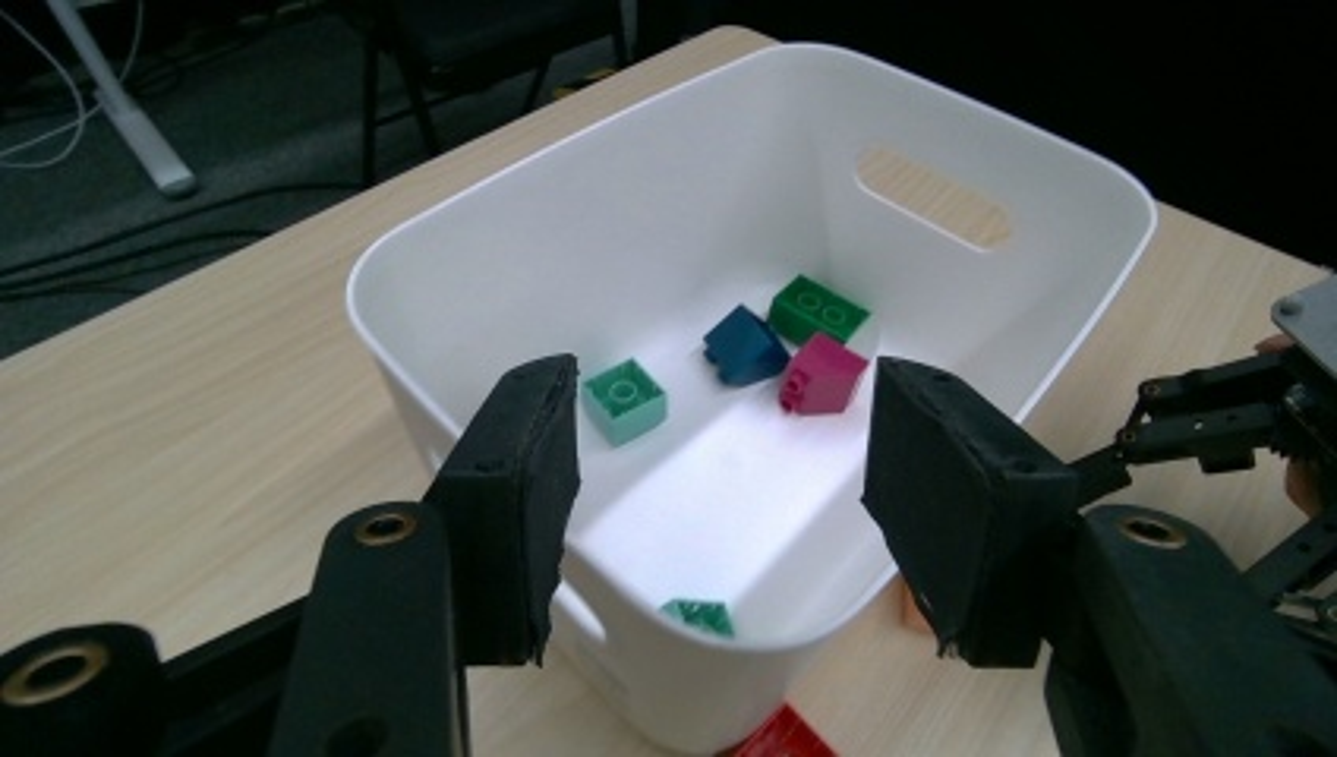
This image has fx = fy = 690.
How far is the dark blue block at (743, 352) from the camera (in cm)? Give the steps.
Physical size ≈ 3.9 cm
Opposite edges: (717, 326), (768, 377)
Size in pixels = √((768 - 717)² + (377 - 326)²) = 72 px
Distance from the camera = focal length · physical size / size in pixels = 690 · 3.9 / 72 = 37.4 cm
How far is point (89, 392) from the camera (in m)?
0.356
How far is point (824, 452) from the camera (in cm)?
34.9
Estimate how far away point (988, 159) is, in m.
0.300
